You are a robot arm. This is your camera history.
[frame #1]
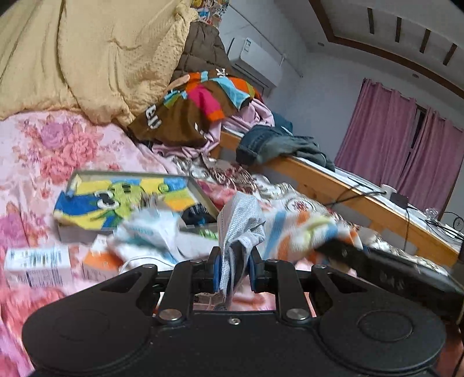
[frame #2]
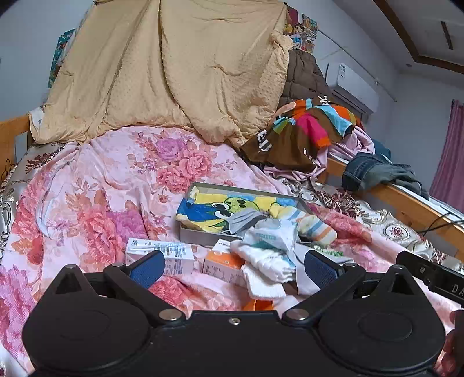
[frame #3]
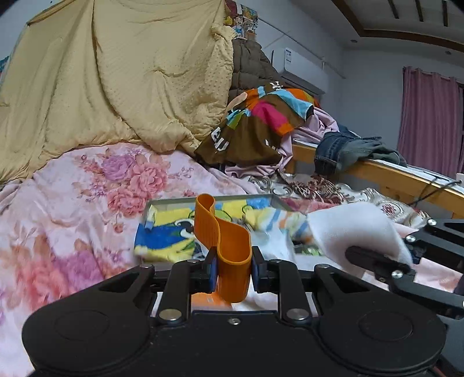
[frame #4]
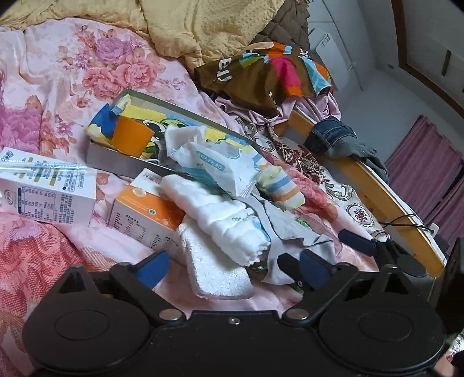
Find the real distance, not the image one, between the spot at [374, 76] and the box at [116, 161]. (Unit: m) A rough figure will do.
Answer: 3.50m.
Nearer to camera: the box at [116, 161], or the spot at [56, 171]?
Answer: The spot at [56, 171].
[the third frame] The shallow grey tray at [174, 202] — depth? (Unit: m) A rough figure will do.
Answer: 0.55m.
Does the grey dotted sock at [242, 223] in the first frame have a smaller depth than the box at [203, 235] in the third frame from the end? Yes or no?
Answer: Yes.
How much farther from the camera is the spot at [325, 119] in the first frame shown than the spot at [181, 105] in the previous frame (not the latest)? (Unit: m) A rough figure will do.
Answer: 1.76m.
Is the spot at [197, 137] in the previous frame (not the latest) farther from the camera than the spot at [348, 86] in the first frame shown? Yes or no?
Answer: No.
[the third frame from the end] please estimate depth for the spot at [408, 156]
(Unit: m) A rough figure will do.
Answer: 2.18m.
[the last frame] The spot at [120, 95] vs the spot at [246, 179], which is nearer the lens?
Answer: The spot at [246, 179].
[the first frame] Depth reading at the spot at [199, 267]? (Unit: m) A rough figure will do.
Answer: 0.10m.
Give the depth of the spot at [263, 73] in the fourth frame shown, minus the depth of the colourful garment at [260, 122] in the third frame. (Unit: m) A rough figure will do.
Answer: -0.12m.
